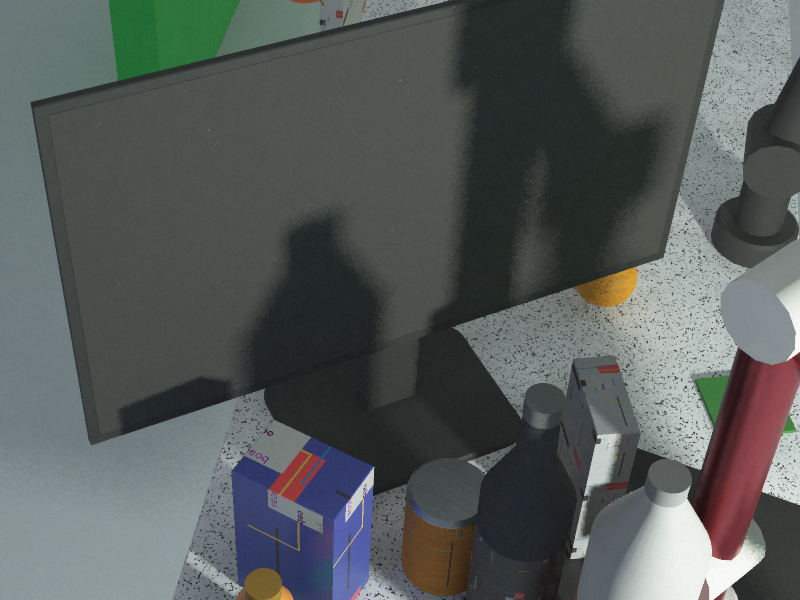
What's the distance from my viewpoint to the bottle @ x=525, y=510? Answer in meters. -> approximately 1.10m
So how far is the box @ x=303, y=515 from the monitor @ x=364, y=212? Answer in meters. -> approximately 0.26m
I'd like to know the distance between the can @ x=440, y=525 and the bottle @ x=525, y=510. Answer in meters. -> approximately 0.13m
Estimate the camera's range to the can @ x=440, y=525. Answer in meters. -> approximately 1.21m
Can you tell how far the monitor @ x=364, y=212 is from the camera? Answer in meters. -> approximately 1.21m
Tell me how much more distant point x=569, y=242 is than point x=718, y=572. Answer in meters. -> approximately 0.20m
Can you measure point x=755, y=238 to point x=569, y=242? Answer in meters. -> approximately 0.32m
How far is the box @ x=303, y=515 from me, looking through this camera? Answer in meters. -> approximately 1.15m
